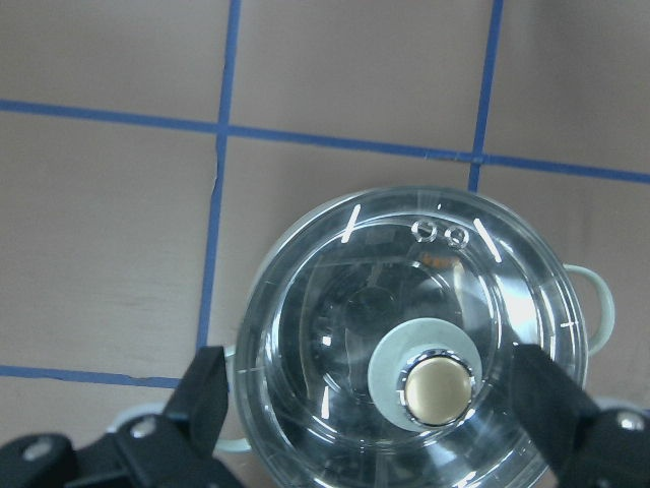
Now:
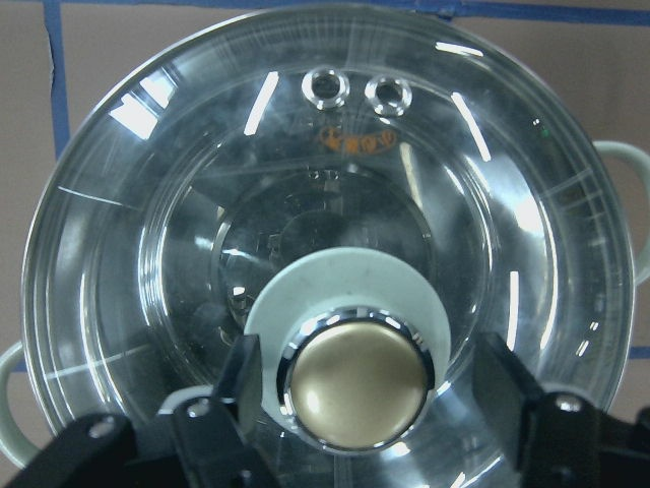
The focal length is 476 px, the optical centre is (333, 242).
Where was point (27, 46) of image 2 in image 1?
[201, 162]
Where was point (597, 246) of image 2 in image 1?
[567, 327]
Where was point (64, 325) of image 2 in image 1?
[252, 349]
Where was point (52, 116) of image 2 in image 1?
[210, 208]
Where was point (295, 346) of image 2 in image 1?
[406, 370]
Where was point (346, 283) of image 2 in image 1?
[430, 338]
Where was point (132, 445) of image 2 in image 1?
on the gripper
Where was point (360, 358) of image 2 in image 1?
[440, 376]
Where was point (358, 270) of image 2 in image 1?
[435, 332]
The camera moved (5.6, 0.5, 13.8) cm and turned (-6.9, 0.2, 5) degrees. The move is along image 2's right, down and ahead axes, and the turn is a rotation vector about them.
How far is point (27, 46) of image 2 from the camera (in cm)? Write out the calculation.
In image 1: (201, 162)
Lens distortion: small
Corrected for the turn = (201, 162) rotated by (6.9, -0.2, -5) degrees = (186, 114)
Shift in x = 186 − 27 = 159 px
Pixels from centre = 186 − 333 = -147 px
Depth = (focal length × move right − pixels from centre × move ahead) / shift = (476 × 5.6 − (-147) × 13.8) / 159 = (2665.6 − (-2028.6)) / 159 = 4694.2 / 159 = 29.5 cm
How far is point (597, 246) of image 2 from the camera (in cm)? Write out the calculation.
In image 1: (567, 327)
Lens distortion: small
Corrected for the turn = (567, 327) rotated by (6.9, -0.2, -5) degrees = (566, 249)
Shift in x = 566 − 597 = -31 px
Pixels from centre = 566 − 333 = 233 px
Depth = (focal length × move right − pixels from centre × move ahead) / shift = (476 × 5.6 − 233 × 13.8) / (-31) = (2665.6 − 3215.4) / (-31) = -549.8 / (-31) = 17.7 cm
